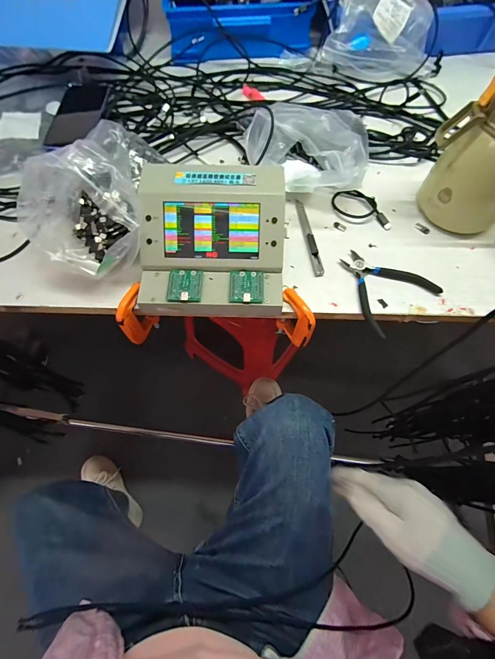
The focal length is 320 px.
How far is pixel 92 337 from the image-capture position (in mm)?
1230

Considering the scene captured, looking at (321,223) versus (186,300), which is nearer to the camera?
(186,300)

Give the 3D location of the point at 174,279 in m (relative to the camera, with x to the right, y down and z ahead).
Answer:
(-0.085, -0.059, 0.373)

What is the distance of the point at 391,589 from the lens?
601mm

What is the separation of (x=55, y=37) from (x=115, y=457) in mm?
1147

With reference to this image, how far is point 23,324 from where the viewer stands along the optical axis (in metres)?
1.023

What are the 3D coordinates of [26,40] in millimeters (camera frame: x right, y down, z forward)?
(-389, -510, 562)

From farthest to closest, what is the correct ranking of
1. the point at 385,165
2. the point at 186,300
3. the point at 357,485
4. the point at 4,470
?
the point at 4,470, the point at 385,165, the point at 186,300, the point at 357,485

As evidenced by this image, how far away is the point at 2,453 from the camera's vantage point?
40.11 inches

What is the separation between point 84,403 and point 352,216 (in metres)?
1.251

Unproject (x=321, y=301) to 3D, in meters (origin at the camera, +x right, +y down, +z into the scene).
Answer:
(0.092, -0.035, 0.398)

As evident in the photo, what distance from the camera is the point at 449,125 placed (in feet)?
1.230

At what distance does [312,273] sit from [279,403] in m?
0.189

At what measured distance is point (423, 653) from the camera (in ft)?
0.807

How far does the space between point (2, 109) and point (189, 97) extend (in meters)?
0.308

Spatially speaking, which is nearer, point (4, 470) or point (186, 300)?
point (186, 300)

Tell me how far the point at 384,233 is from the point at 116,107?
48.7 cm

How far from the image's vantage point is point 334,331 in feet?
2.887

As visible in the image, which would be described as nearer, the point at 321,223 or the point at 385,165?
the point at 321,223

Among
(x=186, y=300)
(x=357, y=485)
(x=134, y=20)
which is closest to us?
(x=357, y=485)

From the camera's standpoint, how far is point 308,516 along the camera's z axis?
397 millimetres

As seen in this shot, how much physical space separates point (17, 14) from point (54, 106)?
0.183 meters

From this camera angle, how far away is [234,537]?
433 millimetres
